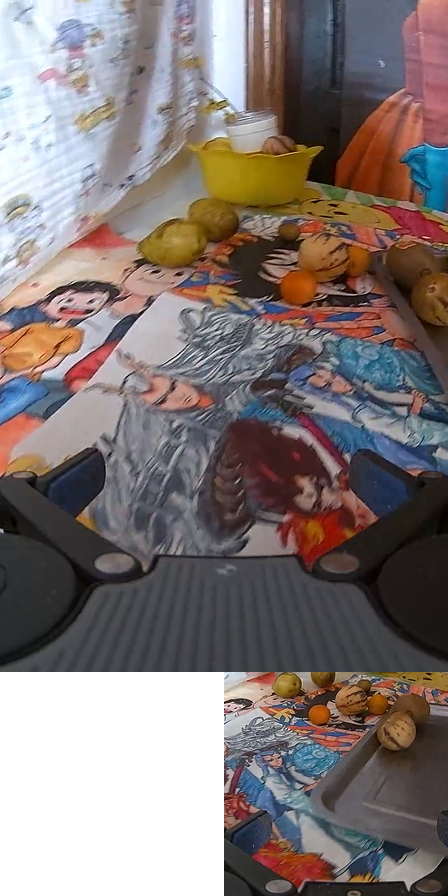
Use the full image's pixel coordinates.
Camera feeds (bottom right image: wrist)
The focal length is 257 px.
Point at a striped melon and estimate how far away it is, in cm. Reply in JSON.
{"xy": [352, 699], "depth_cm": 39.1}
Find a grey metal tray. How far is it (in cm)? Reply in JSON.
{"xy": [437, 785], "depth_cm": 26.2}
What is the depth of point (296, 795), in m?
0.260
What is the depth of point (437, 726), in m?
0.368
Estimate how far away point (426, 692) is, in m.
0.467
